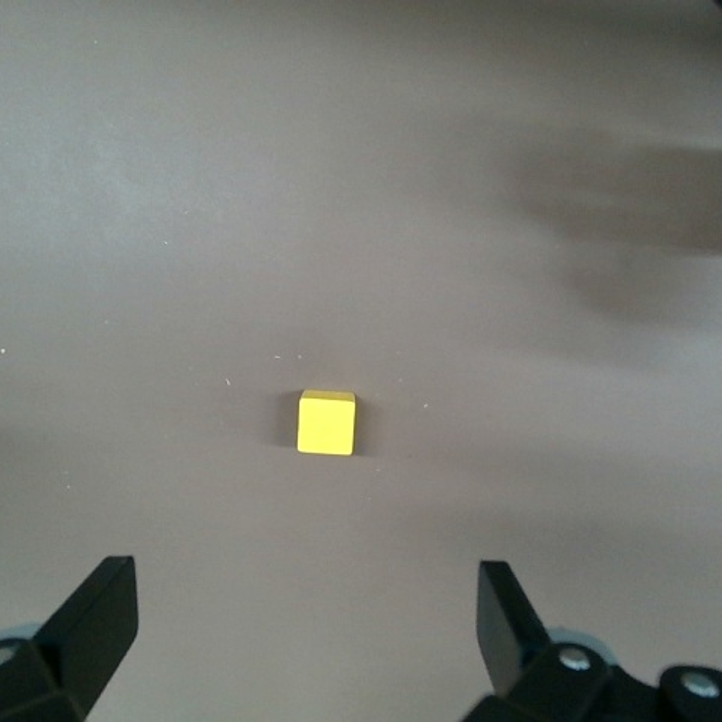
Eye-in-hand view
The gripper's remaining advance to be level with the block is 35 centimeters.
